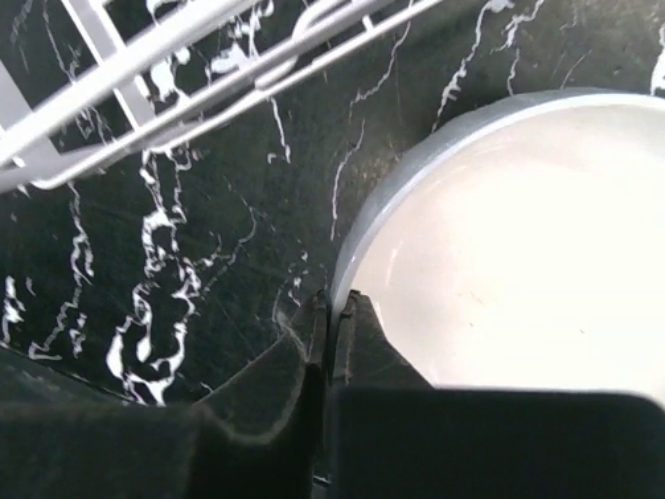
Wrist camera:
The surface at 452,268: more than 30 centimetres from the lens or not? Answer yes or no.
No
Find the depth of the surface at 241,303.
Approx. 28.0 centimetres
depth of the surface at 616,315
Approx. 16.9 centimetres
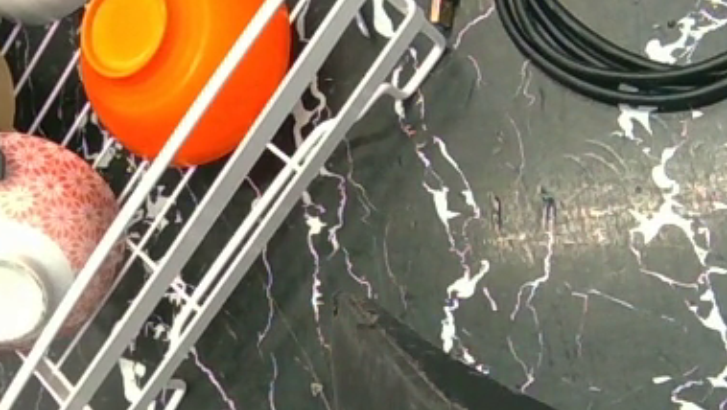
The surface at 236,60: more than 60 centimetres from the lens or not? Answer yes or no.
No
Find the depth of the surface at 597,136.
Approx. 38.7 centimetres
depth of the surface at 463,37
Approx. 41.4 centimetres
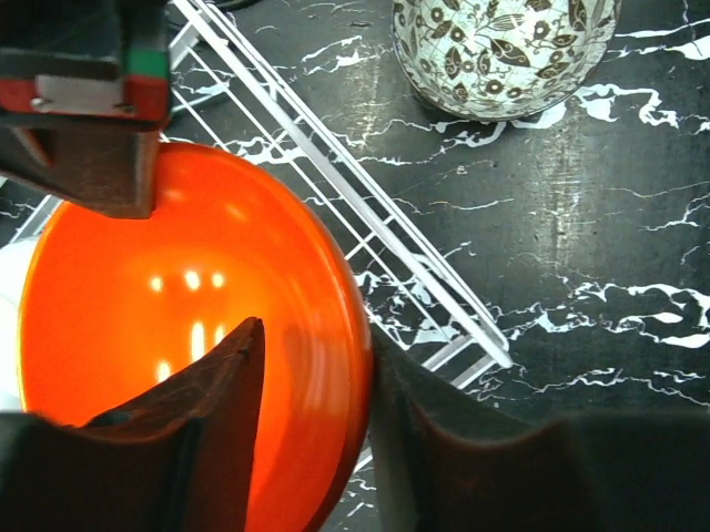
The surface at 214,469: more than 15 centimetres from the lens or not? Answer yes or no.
No
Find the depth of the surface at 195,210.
Approx. 14.8 centimetres
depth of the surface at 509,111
Approx. 29.0 centimetres
